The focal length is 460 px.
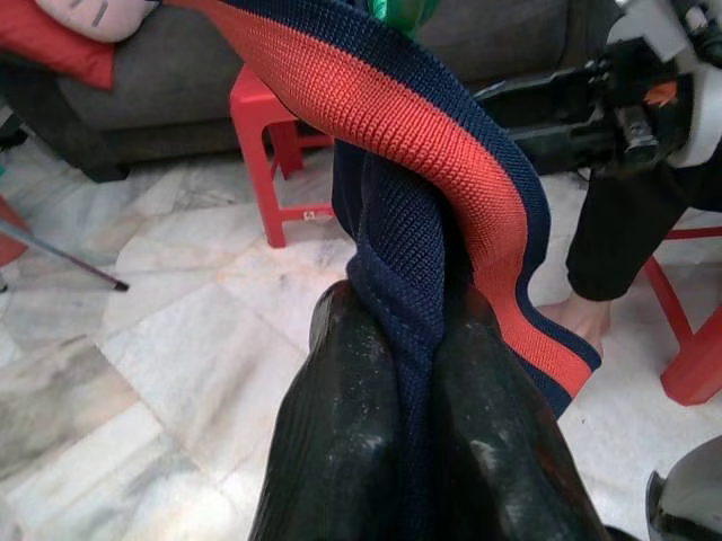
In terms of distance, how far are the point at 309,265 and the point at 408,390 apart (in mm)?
1124

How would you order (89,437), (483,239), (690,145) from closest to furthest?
(483,239) → (690,145) → (89,437)

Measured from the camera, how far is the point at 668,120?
183 millimetres

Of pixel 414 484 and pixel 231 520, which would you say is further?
pixel 231 520

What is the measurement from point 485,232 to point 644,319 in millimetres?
1061

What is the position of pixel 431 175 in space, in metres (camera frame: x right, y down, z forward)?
(0.010, -0.015, 0.072)

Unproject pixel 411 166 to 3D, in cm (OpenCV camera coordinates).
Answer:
(0.7, -1.6, 7.1)

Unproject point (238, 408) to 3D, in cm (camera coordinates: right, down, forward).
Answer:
(-26.8, 29.6, 96.0)

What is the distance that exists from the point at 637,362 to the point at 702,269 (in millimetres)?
301

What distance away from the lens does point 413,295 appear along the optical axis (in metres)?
0.067

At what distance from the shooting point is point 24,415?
1.026 metres

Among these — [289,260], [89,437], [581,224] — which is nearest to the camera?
[581,224]

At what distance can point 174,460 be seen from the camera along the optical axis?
912 mm

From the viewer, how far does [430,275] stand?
70mm

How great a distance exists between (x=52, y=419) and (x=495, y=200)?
1.230m

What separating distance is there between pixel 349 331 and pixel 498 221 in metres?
0.035

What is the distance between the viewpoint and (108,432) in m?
0.971

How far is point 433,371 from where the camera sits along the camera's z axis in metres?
0.065

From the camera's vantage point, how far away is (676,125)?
18.4 cm

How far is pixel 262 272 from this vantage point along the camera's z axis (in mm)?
1188

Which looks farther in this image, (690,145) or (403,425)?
(690,145)
